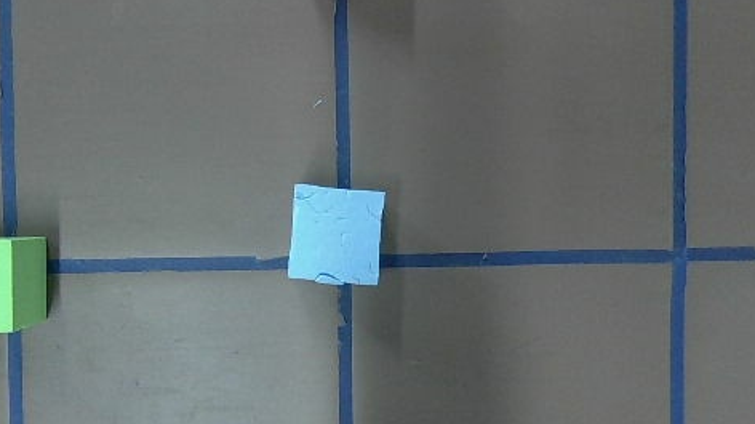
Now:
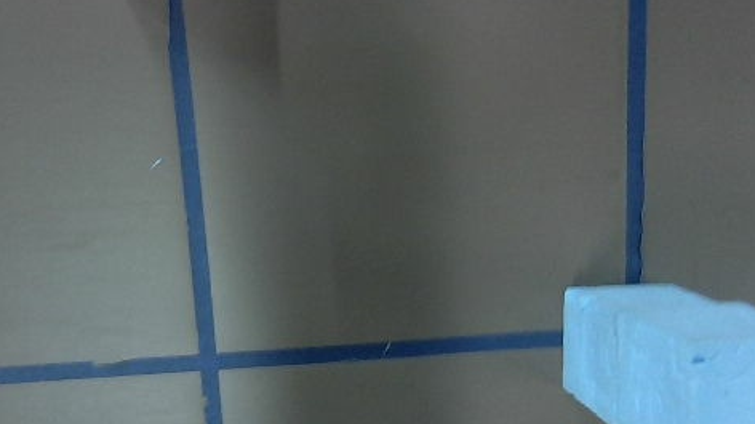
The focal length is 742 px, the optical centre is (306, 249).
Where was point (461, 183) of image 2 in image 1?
[546, 131]
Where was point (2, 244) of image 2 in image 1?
[196, 160]
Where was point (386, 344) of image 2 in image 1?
[484, 255]
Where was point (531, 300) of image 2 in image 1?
[599, 225]
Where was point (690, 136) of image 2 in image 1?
[722, 104]
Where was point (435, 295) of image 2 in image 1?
[524, 217]
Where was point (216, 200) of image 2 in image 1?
[360, 135]
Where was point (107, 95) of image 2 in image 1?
[285, 53]
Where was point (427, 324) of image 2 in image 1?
[517, 240]
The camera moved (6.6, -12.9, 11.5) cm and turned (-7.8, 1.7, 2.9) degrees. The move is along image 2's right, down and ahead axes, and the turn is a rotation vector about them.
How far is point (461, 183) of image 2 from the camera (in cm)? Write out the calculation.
Match in image 1: (546, 131)
Lens distortion: small
Corrected for the turn = (546, 131) rotated by (7.8, -1.7, -2.9) degrees = (520, 14)
Shift in y = 14 - 183 = -169 px
Pixels from centre = 14 - 249 = -235 px
Depth = (focal length * move down - pixels from centre * move ahead) / shift = (742 * (-12.9) - (-235) * 11.5) / (-169) = (-9571.8 - (-2702.5)) / (-169) = -6869.3 / (-169) = 40.6 cm
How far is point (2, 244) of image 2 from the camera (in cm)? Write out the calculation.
Match in image 1: (196, 160)
Lens distortion: small
Corrected for the turn = (196, 160) rotated by (7.8, -1.7, -2.9) degrees = (163, 61)
Shift in y = 61 - 244 = -183 px
Pixels from centre = 61 - 249 = -188 px
Depth = (focal length * move down - pixels from centre * move ahead) / shift = (742 * (-12.9) - (-188) * 11.5) / (-183) = (-9571.8 - (-2162)) / (-183) = -7409.8 / (-183) = 40.5 cm
